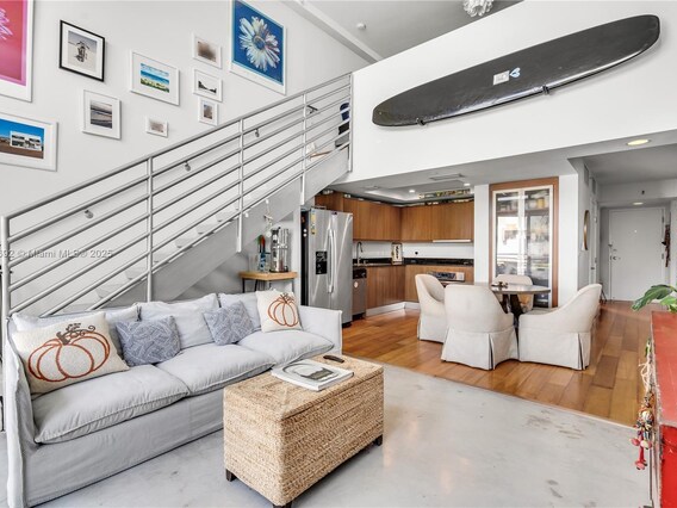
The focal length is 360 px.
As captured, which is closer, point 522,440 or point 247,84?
point 522,440

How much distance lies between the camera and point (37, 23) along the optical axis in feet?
10.4

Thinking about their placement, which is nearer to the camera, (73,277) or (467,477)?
(467,477)

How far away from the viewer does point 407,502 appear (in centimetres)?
173

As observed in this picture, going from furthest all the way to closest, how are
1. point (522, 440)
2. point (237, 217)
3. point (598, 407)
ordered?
1. point (237, 217)
2. point (598, 407)
3. point (522, 440)

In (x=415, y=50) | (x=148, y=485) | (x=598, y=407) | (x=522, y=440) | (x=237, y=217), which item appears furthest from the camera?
(x=415, y=50)

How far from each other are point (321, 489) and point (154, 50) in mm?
4514

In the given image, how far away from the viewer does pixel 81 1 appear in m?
3.44

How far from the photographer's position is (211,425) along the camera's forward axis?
2387mm

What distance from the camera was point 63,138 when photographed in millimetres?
3358

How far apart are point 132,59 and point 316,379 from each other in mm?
3874

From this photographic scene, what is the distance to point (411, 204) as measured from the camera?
7719 millimetres

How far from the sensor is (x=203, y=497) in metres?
1.78

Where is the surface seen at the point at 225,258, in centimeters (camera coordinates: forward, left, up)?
(342, 107, -4)

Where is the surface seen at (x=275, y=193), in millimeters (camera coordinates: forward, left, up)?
(3864, 670, 647)

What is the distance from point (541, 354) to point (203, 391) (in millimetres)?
3316

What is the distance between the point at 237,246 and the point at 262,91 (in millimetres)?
2795

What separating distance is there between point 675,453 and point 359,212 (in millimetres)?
6148

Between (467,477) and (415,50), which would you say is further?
(415,50)

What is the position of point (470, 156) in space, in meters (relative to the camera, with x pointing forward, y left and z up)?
(3.81, -1.40, 1.03)

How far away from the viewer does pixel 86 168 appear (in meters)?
3.51

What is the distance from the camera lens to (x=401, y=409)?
272cm

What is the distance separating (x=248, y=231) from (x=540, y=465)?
294cm
